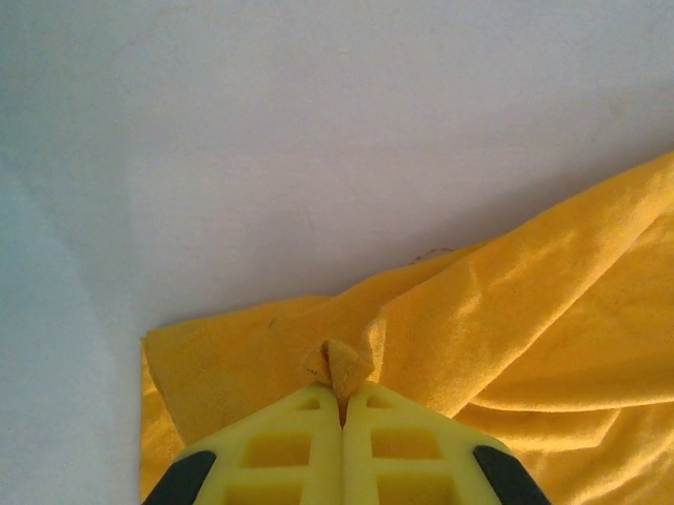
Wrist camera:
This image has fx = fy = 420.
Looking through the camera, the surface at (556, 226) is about 180 mm away.
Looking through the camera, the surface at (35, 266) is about 171 mm away.
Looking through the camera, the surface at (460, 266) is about 176 mm away.
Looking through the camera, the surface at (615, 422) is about 210 mm away.
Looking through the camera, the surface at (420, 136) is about 190 mm away.
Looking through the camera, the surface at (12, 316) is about 170 mm away.
